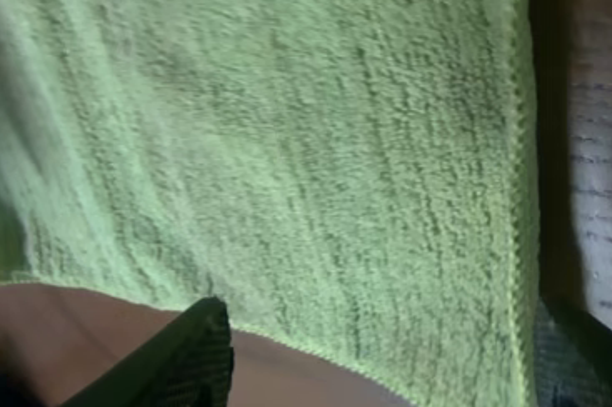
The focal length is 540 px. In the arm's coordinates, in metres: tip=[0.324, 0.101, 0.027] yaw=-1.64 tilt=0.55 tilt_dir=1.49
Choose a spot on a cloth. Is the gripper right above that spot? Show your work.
Cloth: at (215, 17)
Where the gripper would land: (460, 237)
Error right in the picture ≈ -0.072 m
Error up in the picture ≈ 0.042 m
Picture right, in the arm's axes = (cos(yaw), sin(yaw)) = (cos(-1.64), sin(-1.64)) = (-0.069, -0.998)
Picture up, in the arm's axes = (-sin(yaw), cos(yaw)) = (0.998, -0.069)
Move = error right × picture right + error up × picture up = -0.072 × (-0.069, -0.998) + 0.042 × (0.998, -0.069) = (0.047, 0.069) m
Target = tip + move = (0.324, 0.101) + (0.047, 0.069) = (0.371, 0.170) m
Distance to move = √(0.047² + 0.069²) = 0.083 m
Lined up (within 0.02 m)? 0.083 ≥ 0.02, so no
